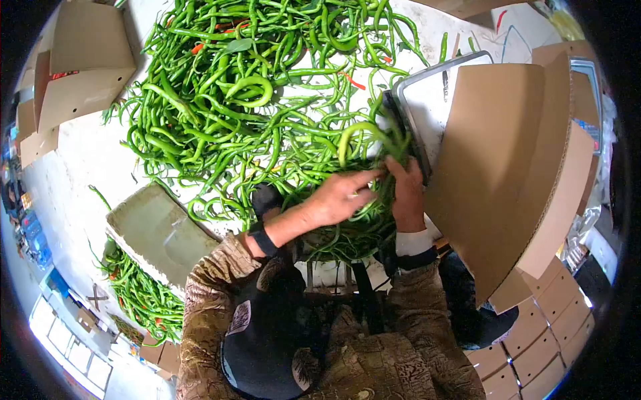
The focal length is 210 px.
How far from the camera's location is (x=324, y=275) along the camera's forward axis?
66.0cm

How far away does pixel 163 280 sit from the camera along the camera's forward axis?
35.2 centimetres

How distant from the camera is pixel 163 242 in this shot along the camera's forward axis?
424 millimetres

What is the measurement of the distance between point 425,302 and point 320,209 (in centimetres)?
24.0

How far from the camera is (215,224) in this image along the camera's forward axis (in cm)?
56.6

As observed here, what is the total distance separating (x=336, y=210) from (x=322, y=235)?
1.061ft

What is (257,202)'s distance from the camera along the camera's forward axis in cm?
52.9

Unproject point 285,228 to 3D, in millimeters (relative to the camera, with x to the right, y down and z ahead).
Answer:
(-43, 62, 312)

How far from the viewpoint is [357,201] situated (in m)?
0.318

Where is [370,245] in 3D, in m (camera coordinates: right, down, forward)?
(0.165, 0.163, 0.556)

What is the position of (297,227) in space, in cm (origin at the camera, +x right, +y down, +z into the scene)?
(-2.3, 6.0, 31.2)

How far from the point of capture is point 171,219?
0.482 meters

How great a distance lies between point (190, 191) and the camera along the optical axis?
53.2cm

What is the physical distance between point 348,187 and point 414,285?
0.199 meters

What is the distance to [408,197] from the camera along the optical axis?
30.4 centimetres
